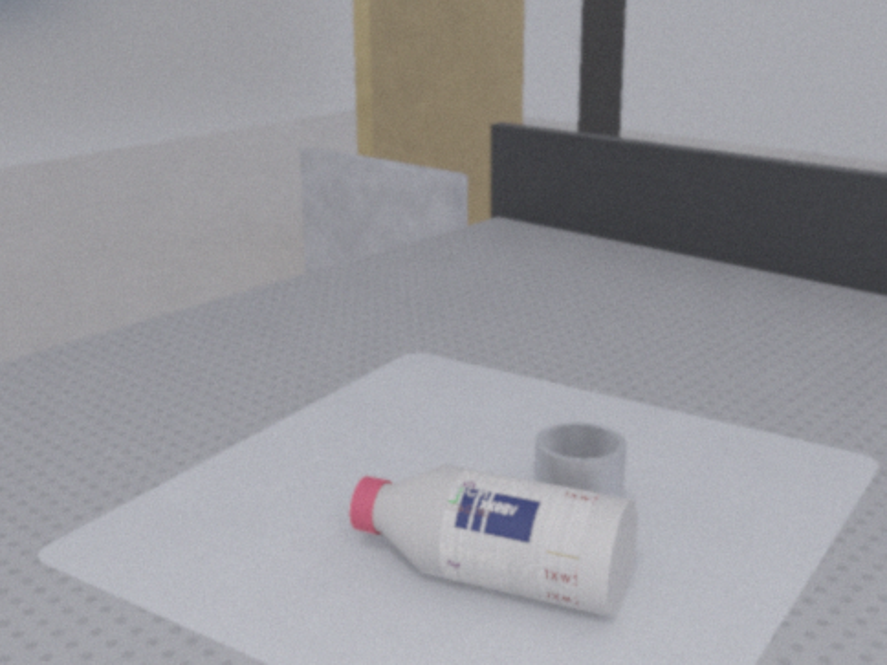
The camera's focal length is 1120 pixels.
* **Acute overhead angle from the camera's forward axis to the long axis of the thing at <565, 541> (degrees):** 67°
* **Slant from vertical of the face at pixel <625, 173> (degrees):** 0°
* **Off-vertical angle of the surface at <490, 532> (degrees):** 29°
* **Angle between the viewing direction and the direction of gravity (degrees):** 70°
